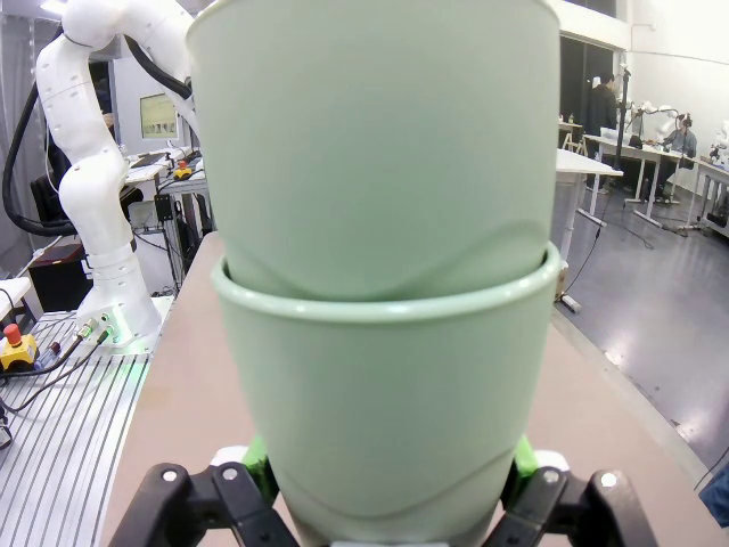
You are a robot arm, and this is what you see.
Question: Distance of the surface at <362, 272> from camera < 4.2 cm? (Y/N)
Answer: N

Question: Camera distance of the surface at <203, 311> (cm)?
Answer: About 65 cm

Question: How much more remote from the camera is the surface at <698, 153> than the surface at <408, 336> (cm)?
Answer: About 372 cm

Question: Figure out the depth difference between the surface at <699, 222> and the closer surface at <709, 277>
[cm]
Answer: About 111 cm

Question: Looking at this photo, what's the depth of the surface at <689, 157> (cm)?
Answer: About 376 cm

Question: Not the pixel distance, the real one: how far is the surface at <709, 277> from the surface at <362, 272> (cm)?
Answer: About 400 cm

